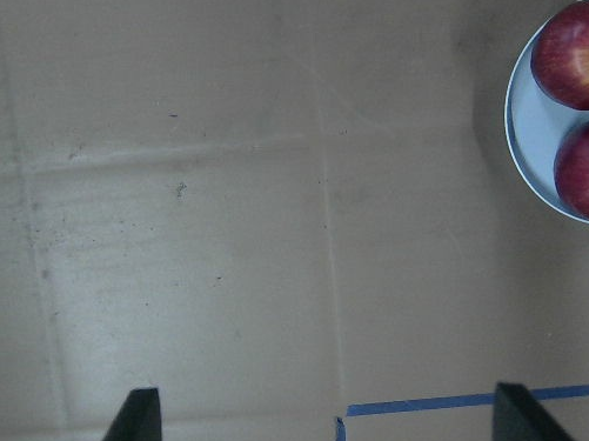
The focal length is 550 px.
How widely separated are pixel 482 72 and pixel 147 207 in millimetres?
297

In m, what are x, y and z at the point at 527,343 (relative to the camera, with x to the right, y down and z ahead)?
(0.200, 0.106, 0.476)

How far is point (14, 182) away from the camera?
1.487ft

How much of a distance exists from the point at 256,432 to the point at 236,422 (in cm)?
2.0

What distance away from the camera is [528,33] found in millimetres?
438

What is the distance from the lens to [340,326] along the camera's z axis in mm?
473

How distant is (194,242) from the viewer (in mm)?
461

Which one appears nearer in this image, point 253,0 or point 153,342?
point 253,0

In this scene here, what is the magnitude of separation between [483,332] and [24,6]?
46.9 centimetres

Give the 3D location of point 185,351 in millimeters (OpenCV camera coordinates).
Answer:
(-95, 113, 475)

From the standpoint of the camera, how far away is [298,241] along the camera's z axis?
46.2 cm

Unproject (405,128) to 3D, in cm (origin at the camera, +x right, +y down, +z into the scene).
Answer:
(9.1, -7.5, 44.9)

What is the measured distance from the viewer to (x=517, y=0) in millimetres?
434

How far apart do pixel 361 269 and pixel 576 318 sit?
18.9cm

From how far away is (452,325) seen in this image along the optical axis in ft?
1.553

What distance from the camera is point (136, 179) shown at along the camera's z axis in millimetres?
453

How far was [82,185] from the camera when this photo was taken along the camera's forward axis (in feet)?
1.489

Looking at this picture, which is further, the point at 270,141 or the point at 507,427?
the point at 270,141

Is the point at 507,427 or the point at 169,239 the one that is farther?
the point at 169,239

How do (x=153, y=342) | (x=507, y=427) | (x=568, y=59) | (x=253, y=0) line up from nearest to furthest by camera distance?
1. (x=507, y=427)
2. (x=568, y=59)
3. (x=253, y=0)
4. (x=153, y=342)

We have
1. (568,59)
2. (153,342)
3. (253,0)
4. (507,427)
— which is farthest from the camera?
(153,342)

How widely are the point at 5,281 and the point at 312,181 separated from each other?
0.277 meters

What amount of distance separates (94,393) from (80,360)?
3.2 centimetres
